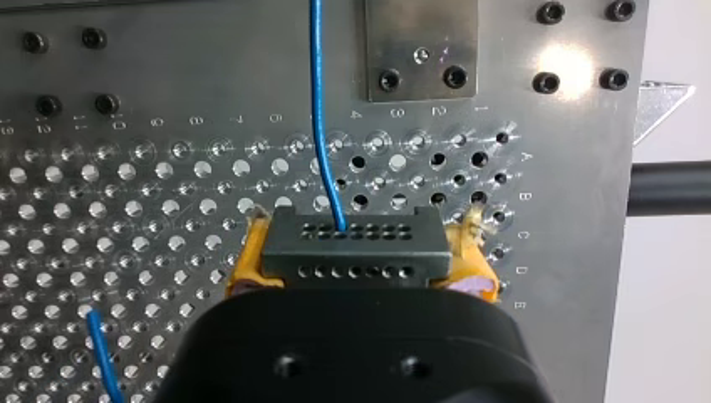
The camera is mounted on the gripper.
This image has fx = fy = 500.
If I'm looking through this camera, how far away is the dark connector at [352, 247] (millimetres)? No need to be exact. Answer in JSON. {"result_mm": 117}
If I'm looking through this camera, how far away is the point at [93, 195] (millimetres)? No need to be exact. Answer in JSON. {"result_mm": 268}
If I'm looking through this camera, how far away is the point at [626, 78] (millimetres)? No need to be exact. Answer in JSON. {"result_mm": 228}
